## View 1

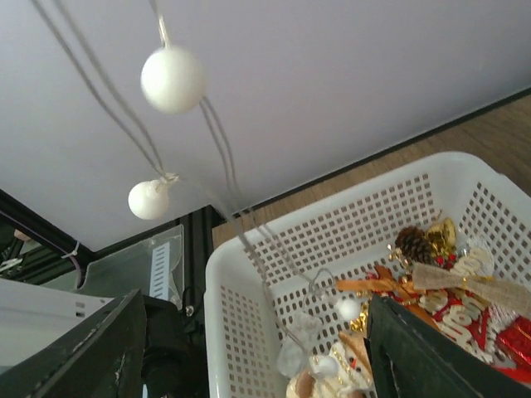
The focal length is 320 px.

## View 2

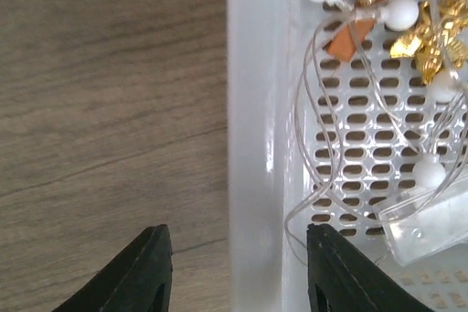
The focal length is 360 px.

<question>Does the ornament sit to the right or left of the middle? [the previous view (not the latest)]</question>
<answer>right</answer>
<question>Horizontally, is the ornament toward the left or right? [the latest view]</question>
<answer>right</answer>
